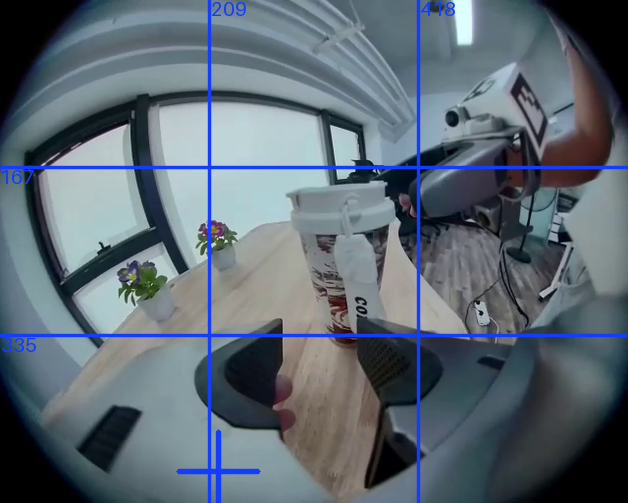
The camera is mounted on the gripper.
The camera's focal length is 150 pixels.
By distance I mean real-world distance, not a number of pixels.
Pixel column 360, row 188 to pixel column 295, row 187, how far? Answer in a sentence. The estimated distance from pixel column 295, row 187 to pixel column 360, row 188 is 57.5 inches.
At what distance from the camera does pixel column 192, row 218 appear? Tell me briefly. The scene depth at pixel column 192, row 218 is 33.2 inches.
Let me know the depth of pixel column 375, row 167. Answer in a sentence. Pixel column 375, row 167 lies at roughly 74.3 inches from the camera.
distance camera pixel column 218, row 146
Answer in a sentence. In camera coordinates, pixel column 218, row 146 has a depth of 32.8 inches.
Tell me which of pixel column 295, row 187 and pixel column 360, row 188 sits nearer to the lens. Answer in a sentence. Of pixel column 295, row 187 and pixel column 360, row 188, the shallower in depth is pixel column 360, row 188.
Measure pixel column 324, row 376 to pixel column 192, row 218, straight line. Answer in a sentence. The Euclidean distance from pixel column 324, row 376 to pixel column 192, row 218 measures 46.5 inches.
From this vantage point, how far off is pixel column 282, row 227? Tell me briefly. The depth of pixel column 282, row 227 is 30.7 inches.
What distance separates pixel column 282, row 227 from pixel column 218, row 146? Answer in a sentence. The distance from pixel column 282, row 227 to pixel column 218, row 146 is 32.6 inches.
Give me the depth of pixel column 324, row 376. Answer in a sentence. Pixel column 324, row 376 has a depth from the camera of 5.8 inches.
